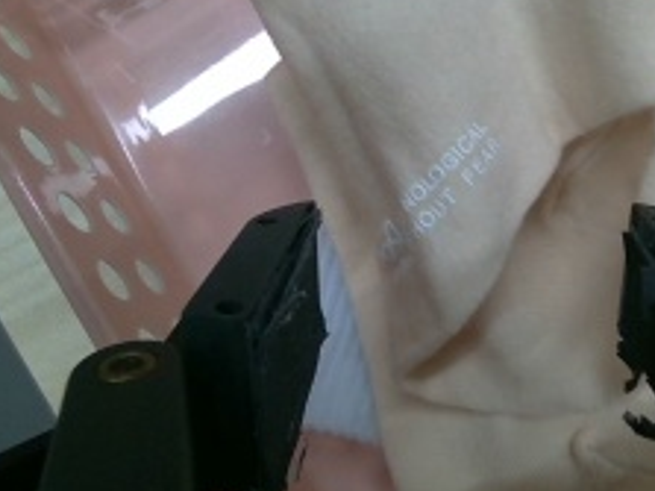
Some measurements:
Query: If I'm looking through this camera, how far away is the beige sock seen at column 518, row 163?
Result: 0.112 meters
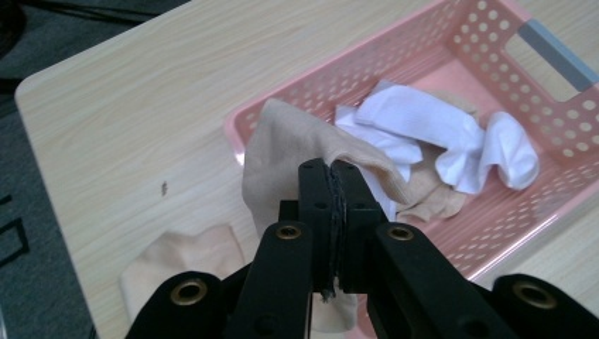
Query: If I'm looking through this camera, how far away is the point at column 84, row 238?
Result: 0.319 meters
